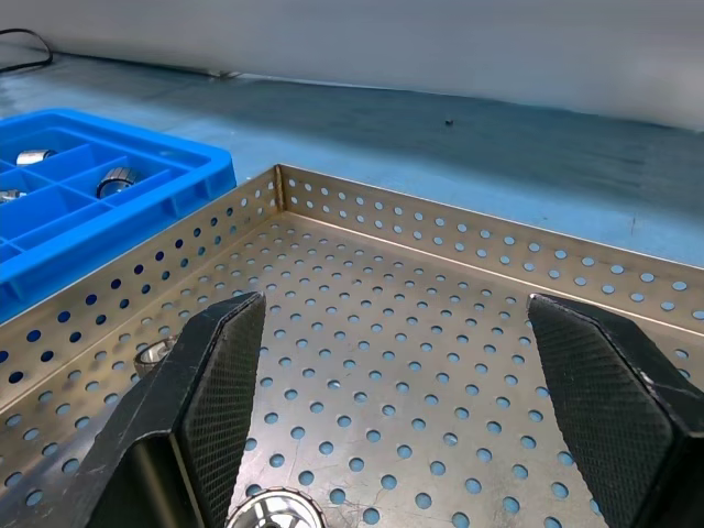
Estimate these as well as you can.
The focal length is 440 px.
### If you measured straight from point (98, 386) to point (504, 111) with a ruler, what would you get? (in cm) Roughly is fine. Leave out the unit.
49

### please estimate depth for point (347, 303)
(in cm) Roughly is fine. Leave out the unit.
25

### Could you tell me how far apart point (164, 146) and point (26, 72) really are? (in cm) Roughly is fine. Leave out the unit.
73

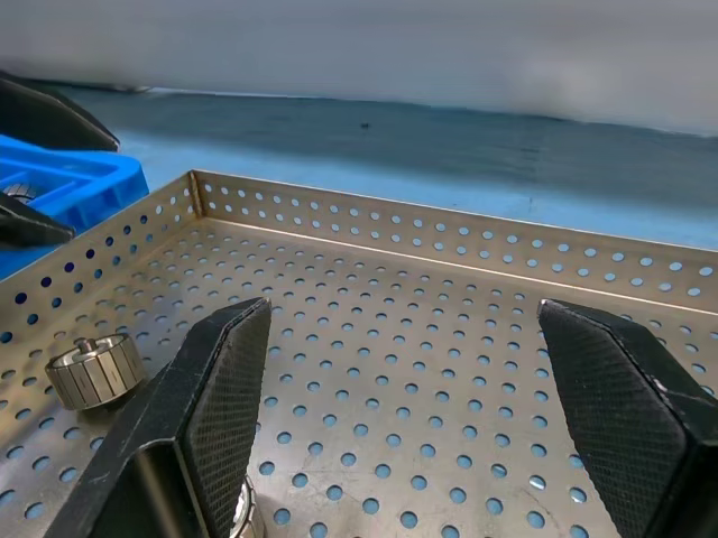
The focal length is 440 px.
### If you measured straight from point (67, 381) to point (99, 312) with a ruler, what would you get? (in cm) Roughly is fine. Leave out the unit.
8

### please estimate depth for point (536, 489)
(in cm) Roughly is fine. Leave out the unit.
17

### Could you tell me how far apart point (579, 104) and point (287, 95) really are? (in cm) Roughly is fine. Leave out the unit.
38

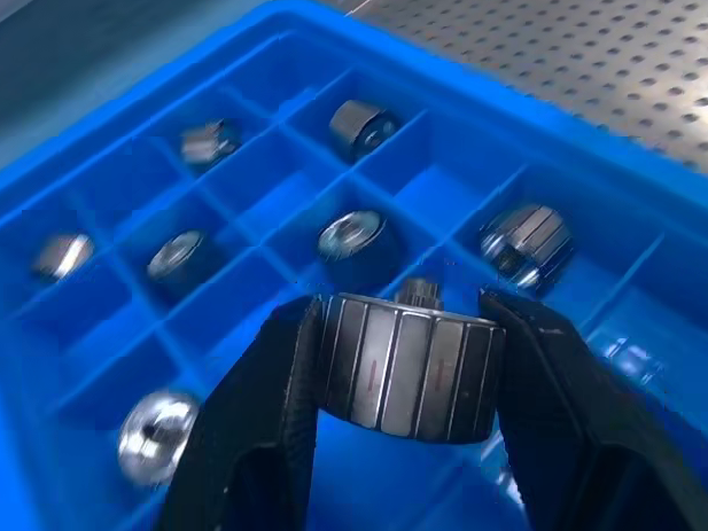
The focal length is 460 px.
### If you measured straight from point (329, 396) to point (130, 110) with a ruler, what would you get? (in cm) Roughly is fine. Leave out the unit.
21

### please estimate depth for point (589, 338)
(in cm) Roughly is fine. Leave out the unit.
17

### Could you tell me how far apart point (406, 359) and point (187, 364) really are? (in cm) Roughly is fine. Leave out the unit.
11

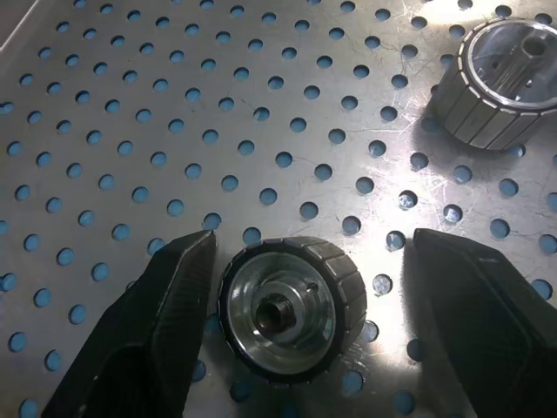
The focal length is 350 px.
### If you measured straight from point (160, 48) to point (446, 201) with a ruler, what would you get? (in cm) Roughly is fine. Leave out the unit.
13

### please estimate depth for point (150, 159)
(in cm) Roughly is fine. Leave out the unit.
12

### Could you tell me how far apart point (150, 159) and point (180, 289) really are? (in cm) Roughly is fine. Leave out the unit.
7

